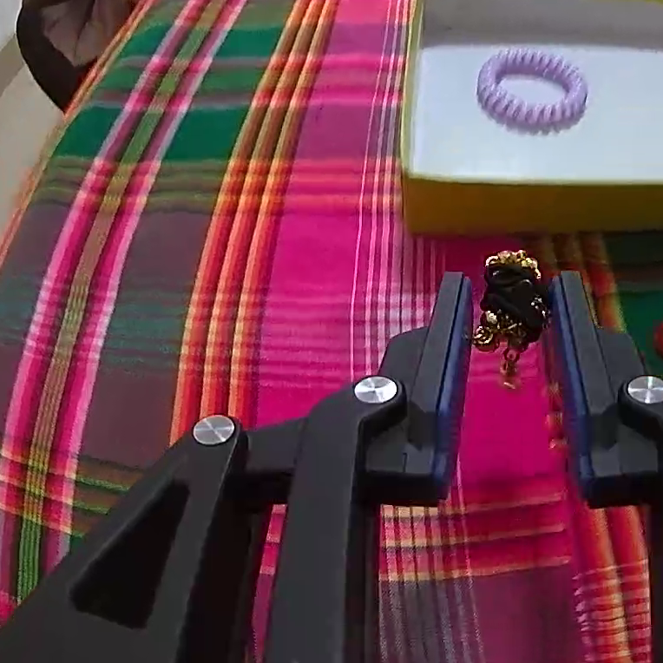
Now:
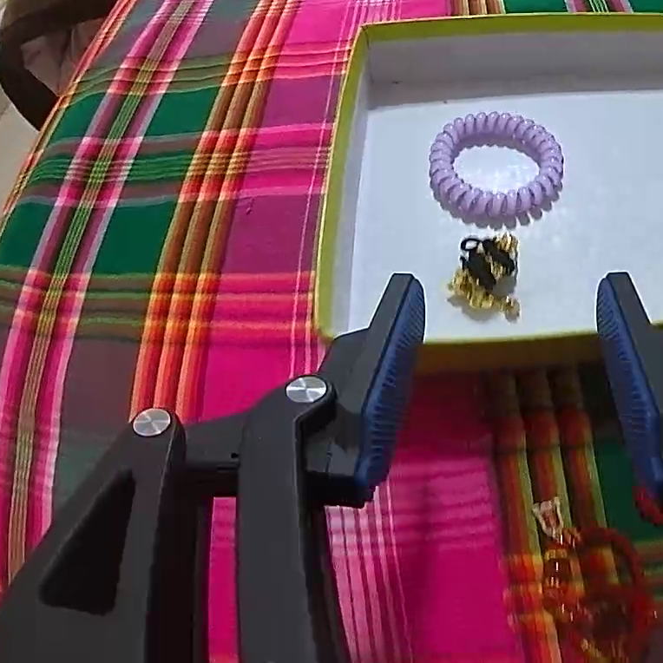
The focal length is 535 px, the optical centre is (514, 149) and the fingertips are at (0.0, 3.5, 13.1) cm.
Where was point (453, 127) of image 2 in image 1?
[496, 60]
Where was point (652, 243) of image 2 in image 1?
[658, 153]
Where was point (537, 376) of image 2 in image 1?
[570, 240]
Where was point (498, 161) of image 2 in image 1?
[534, 86]
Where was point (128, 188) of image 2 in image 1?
[199, 96]
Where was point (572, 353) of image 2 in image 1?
[598, 222]
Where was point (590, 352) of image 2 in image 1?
[612, 221]
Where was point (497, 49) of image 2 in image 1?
[533, 6]
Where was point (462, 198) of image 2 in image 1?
[505, 109]
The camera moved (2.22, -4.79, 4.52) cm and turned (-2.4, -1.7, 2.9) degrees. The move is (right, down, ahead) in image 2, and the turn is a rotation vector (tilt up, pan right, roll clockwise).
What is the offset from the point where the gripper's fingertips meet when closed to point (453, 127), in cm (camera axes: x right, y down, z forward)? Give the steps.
In image 1: (496, 60)
Lens distortion: small
Without the rotation = (496, 60) rotated by (2.4, 1.7, -2.9) degrees = (507, 38)
Parallax in y = 38 − 127 = -89 px
Pixels from centre = 38 − 149 = -111 px
Depth = (focal length × move down − pixels from centre × move ahead) / parallax = (535 × (-4.79) − (-111) × 4.52) / (-89) = (-2562.65 − (-501.72)) / (-89) = -2060.93 / (-89) = 23.2 cm
Right of the camera = (x − centre x) × depth / focal length = (453 − 514) × 23.2 / 535 = -2.6 cm
Down from the camera = (y − centre y) × depth / focal length = (127 − 149) × 23.2 / 535 = -1.0 cm
Offset = (right, down, depth) − fingertips = (-2.6, -1.0, 23.2) − (0.0, 3.5, 13.1) = (-2.6, -4.5, 10.1) cm
Between the fingers? no
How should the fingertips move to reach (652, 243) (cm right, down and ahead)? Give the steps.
In image 1: (658, 153)
Lens distortion: small
Without the rotation = (658, 153) rotated by (2.4, 1.7, -2.9) degrees = (675, 123)
Parallax in y = 123 − 243 = -120 px
Pixels from centre = 123 − 149 = -26 px
Depth = (focal length × move down − pixels from centre × move ahead) / parallax = (535 × (-4.79) − (-26) × 4.52) / (-120) = (-2562.65 − (-117.52)) / (-120) = -2445.13 / (-120) = 20.4 cm
Right of the camera ≈ 5.4 cm
Down from the camera ≈ 3.7 cm
Offset = (right, down, depth) − fingertips = (5.4, 3.7, 20.4) − (0.0, 3.5, 13.1) = (5.4, 0.2, 7.3) cm
Between the fingers? no
